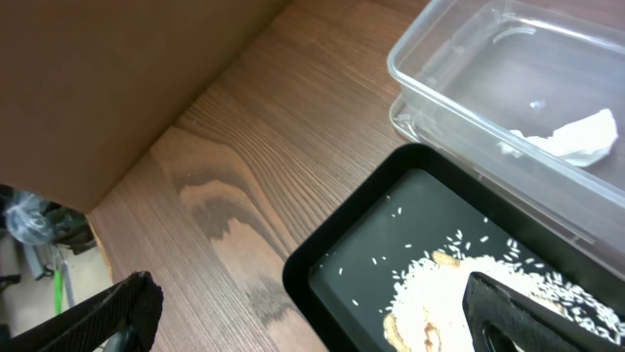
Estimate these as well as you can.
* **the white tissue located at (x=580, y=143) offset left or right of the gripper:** Right by 21.4 centimeters
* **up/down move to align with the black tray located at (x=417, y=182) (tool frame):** Down by 7.4 centimeters
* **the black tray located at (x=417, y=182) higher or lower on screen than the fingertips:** Higher
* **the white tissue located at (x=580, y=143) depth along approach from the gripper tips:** 16.6 centimeters
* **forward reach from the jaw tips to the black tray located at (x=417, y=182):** 21.5 centimeters
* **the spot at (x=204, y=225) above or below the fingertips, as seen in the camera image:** Above
